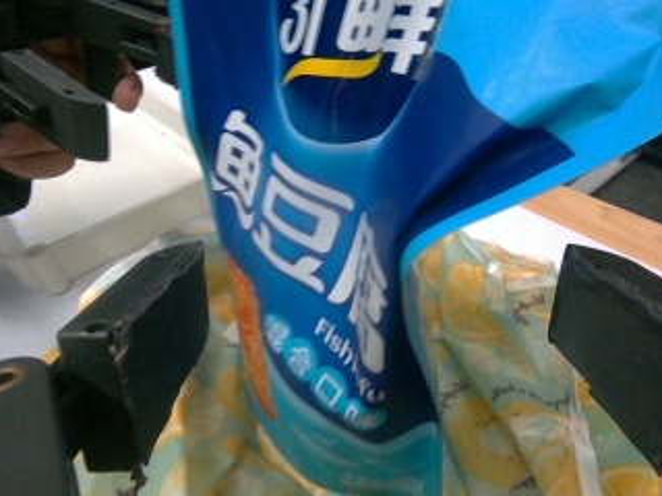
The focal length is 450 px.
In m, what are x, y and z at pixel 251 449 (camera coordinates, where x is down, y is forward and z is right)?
(0.099, 0.221, -0.039)

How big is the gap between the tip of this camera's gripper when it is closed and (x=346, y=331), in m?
0.037

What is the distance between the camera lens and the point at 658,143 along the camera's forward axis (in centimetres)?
164.7

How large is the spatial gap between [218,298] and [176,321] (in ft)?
0.659

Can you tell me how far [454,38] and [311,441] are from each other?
0.506ft

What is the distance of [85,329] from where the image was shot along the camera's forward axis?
0.208ft

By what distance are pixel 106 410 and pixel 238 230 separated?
4.62 inches

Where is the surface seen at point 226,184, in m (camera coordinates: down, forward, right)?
(-0.026, 0.186, -0.043)

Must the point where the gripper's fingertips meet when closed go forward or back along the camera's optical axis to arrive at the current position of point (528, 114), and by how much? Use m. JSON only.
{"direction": "back", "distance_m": 0.031}

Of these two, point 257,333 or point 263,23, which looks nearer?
point 263,23

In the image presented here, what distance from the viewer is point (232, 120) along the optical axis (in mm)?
175

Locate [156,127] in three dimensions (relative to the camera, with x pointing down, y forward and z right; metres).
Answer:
(-0.140, 0.520, -0.202)

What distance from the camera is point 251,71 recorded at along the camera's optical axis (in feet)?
0.513

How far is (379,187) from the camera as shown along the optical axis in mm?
118

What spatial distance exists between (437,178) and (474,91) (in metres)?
0.018

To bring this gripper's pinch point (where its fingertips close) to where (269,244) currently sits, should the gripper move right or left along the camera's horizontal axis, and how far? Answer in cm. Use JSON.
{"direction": "left", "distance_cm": 3.1}

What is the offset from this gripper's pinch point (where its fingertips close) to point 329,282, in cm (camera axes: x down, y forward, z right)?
(0.5, 3.3, -1.0)

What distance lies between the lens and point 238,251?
182 mm

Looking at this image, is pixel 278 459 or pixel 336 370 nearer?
pixel 336 370

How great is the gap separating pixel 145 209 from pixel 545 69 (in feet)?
1.050

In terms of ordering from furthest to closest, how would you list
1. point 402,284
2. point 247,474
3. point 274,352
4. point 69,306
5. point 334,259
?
1. point 69,306
2. point 247,474
3. point 274,352
4. point 334,259
5. point 402,284

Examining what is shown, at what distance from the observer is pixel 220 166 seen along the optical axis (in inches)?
7.34

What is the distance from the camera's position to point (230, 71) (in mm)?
167

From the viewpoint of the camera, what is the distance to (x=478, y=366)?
0.229 metres

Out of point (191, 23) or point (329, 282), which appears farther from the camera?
point (191, 23)

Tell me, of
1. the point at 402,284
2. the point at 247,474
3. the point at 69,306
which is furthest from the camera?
the point at 69,306

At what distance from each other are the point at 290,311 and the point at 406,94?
0.082 metres
